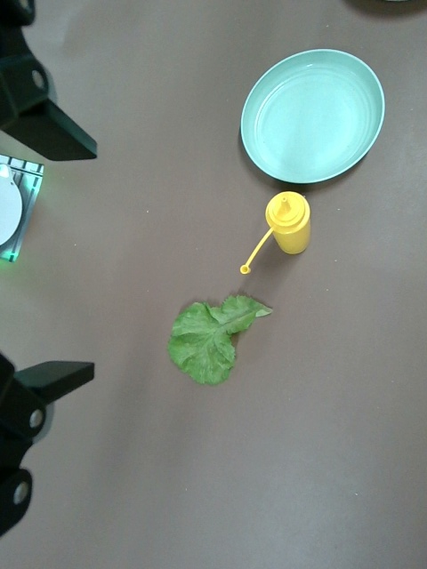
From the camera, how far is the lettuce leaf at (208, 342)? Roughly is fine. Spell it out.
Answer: fifty-two centimetres
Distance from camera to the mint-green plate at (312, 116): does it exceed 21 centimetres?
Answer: yes
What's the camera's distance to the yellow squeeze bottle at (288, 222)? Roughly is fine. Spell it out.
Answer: thirty-six centimetres
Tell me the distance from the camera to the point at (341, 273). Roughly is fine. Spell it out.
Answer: forty-nine centimetres
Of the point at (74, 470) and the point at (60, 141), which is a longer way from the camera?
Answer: the point at (74, 470)
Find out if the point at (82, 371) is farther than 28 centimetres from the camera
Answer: no
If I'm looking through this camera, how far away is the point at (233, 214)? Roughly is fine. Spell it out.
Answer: fifty-four centimetres
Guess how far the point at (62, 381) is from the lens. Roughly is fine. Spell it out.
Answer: twelve centimetres
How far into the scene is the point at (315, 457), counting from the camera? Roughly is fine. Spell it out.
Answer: forty-eight centimetres
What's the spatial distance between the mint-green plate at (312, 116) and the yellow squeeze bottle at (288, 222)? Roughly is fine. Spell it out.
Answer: twenty-five centimetres
